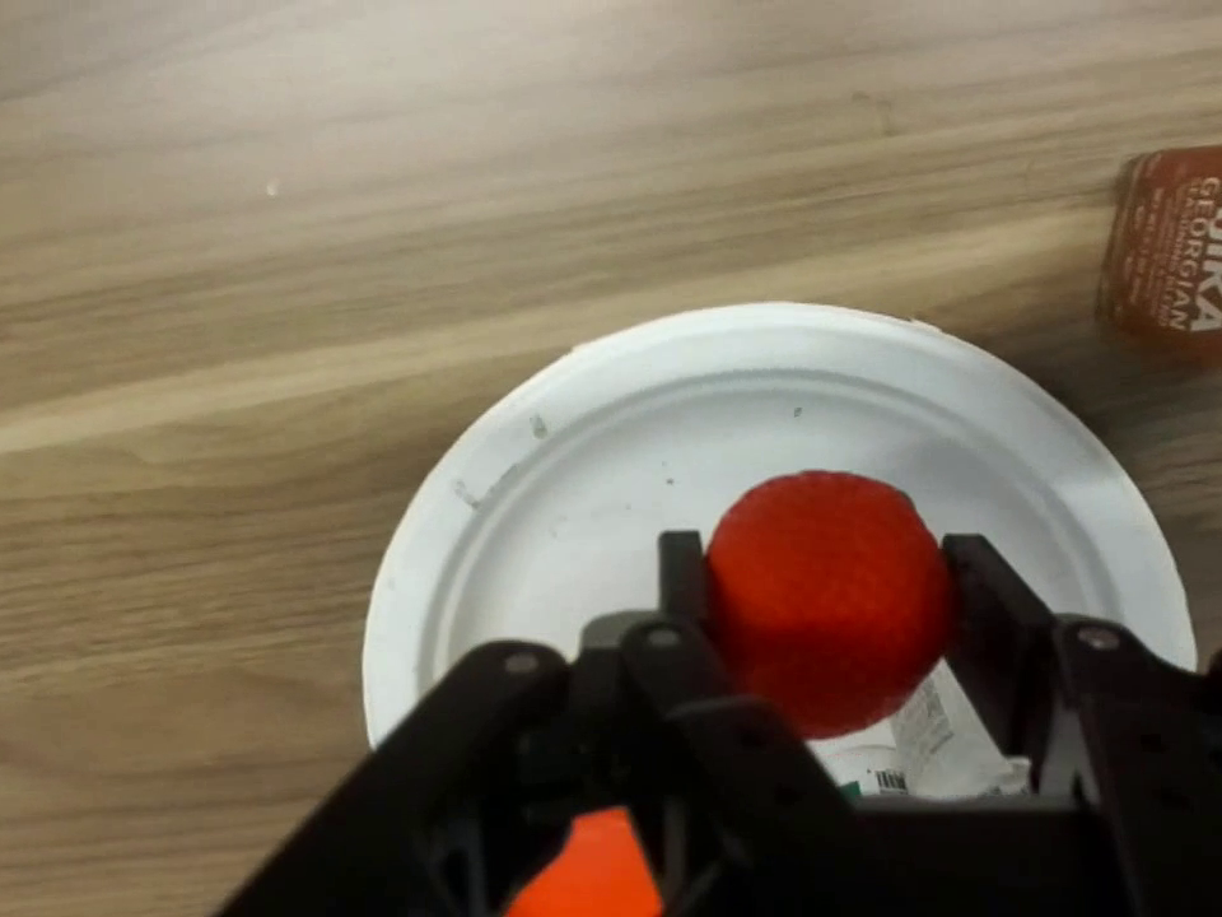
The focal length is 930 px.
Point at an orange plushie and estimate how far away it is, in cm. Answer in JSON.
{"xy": [831, 645], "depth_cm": 14.6}
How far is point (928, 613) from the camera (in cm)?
15.1
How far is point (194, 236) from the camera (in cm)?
23.9
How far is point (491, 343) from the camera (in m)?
0.243
